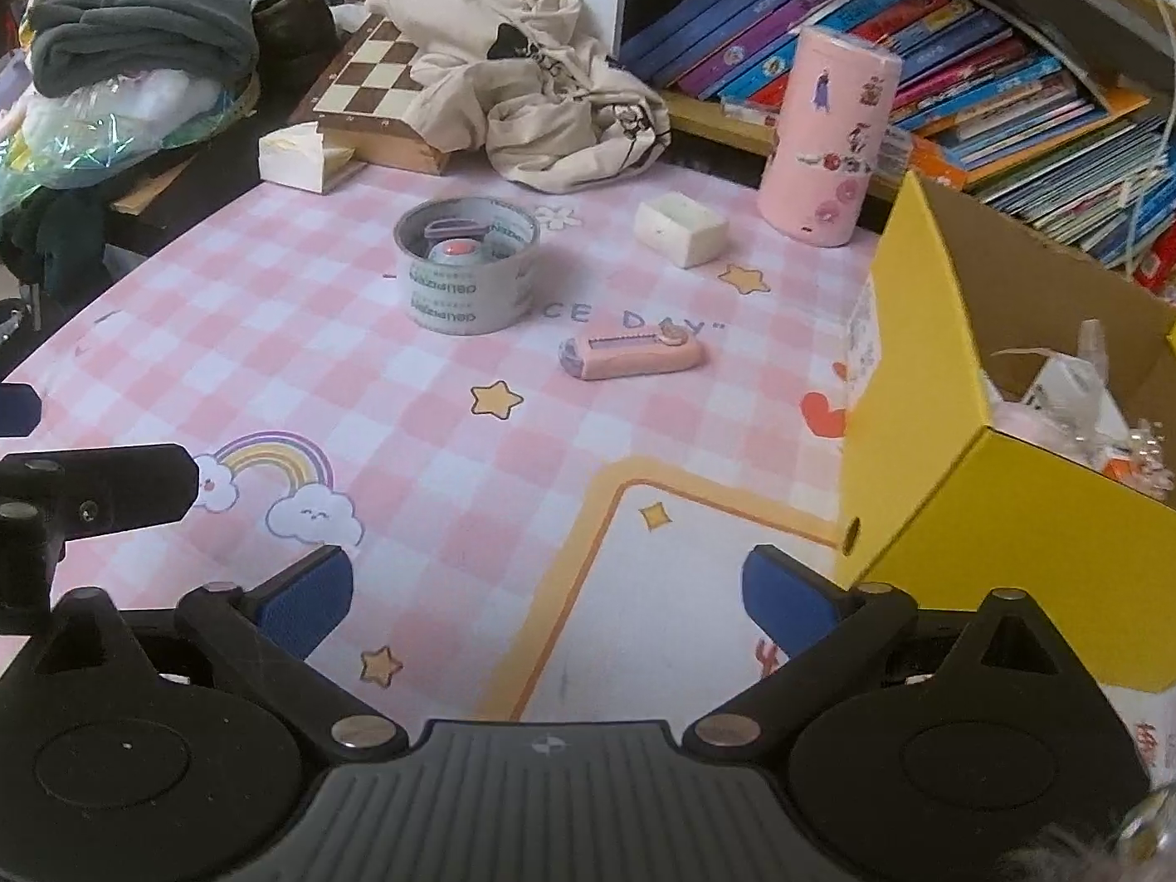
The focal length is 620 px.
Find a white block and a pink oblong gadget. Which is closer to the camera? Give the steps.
White block: at (682, 230), depth ≈ 38.2 cm
Pink oblong gadget: at (632, 352), depth ≈ 31.4 cm
Comparison: 31.4 < 38.2
Closer to the camera: pink oblong gadget
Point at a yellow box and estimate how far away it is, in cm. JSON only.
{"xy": [1006, 516], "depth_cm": 16.0}
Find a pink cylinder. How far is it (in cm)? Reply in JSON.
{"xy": [827, 134], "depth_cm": 38.0}
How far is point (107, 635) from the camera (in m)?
0.06
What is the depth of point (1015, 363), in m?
0.32
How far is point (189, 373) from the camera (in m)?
0.30
